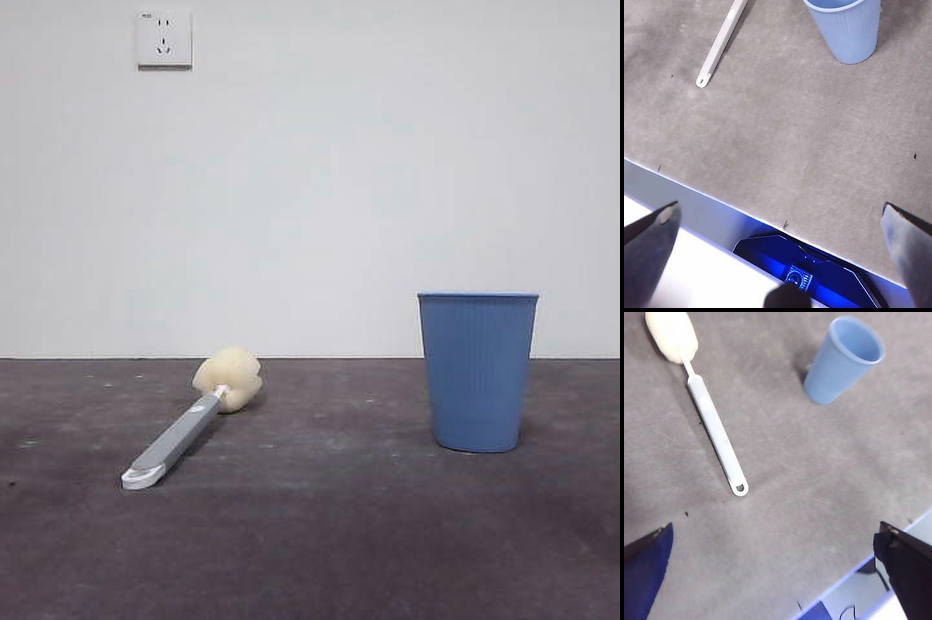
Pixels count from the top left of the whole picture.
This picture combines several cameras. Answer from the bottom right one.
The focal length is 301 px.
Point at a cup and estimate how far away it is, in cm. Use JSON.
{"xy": [841, 362], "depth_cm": 40.2}
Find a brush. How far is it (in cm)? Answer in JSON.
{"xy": [710, 422], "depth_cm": 37.4}
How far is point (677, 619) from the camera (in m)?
0.281
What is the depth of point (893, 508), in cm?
44.1
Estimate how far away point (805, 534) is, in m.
0.370
